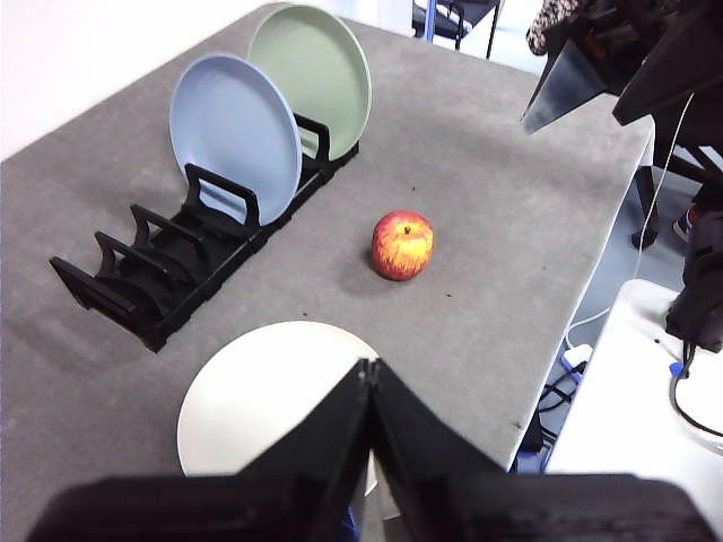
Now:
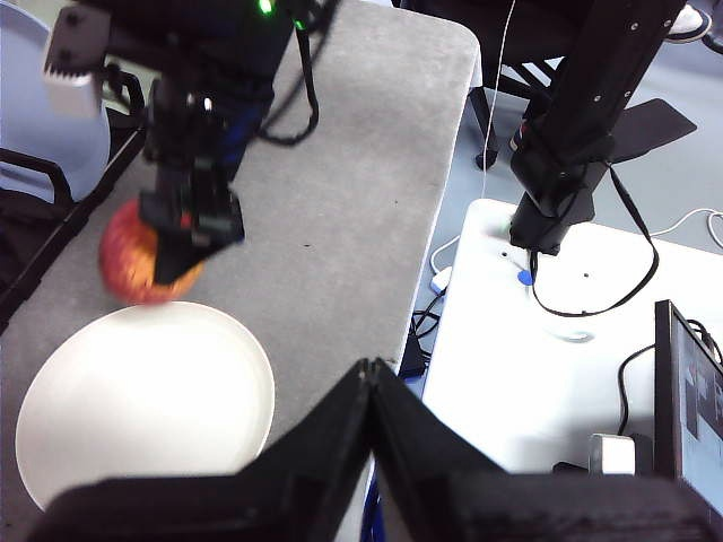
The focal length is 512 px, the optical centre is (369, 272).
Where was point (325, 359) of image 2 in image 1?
[451, 408]
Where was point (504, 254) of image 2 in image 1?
[657, 341]
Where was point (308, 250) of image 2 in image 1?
[450, 300]
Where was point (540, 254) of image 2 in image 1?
[699, 348]
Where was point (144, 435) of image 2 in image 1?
hidden
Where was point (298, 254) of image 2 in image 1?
[440, 302]
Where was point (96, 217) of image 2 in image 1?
[272, 241]
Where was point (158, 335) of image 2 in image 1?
[306, 352]
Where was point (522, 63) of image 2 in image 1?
[698, 146]
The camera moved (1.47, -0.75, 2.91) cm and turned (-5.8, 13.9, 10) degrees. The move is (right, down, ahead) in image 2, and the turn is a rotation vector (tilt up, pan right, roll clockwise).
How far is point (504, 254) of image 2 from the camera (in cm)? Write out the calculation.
In image 1: (657, 341)
Lens distortion: small
Corrected for the turn = (657, 341) rotated by (5.8, -13.9, -10) degrees = (513, 249)
Shift in x = 513 - 504 = 9 px, too small to triangulate
Depth: about 58.7 cm
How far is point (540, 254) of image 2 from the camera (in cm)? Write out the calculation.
In image 1: (699, 348)
Lens distortion: small
Corrected for the turn = (699, 348) rotated by (5.8, -13.9, -10) degrees = (546, 249)
Shift in x = 546 - 540 = 6 px, too small to triangulate
Depth: about 58.7 cm
